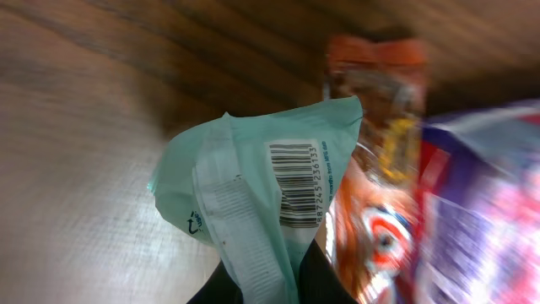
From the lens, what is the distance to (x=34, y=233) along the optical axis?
0.114 meters

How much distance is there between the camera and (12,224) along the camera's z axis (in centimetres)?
11.1

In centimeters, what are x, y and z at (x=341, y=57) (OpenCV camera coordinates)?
(2.9, -3.9, 11.2)

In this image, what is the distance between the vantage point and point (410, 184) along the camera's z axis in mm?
115

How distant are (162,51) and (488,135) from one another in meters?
0.133

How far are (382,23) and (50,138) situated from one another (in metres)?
0.146

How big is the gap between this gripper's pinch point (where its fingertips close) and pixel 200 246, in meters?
0.055

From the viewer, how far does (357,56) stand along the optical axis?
0.114 m

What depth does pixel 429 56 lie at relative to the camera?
0.134 meters

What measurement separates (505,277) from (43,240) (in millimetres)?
193

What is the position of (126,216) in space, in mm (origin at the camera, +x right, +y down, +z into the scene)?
(-65, 29, 122)

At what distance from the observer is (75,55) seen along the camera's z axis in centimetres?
9.8

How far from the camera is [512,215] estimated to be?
9.9 cm

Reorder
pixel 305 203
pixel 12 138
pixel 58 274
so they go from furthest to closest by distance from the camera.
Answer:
pixel 58 274 > pixel 12 138 > pixel 305 203

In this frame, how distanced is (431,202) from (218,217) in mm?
100

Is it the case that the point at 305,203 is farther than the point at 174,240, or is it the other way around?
the point at 174,240

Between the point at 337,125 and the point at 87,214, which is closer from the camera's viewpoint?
the point at 337,125

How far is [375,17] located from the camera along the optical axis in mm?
121

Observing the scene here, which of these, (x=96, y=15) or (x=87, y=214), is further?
(x=87, y=214)

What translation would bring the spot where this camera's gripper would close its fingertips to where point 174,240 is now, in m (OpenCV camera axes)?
(-0.046, 0.009, 0.036)

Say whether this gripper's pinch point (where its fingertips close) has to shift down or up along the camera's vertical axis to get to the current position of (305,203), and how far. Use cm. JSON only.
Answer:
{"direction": "up", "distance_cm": 1.9}

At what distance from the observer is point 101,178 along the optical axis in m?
0.114

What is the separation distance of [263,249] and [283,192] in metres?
0.016

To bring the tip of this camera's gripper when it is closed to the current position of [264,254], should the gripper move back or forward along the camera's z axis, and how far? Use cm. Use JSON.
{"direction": "back", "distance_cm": 2.6}

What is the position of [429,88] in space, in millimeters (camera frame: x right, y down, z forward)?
(81, -33, 140)

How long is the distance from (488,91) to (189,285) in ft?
0.634

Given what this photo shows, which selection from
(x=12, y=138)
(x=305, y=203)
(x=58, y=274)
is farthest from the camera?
(x=58, y=274)
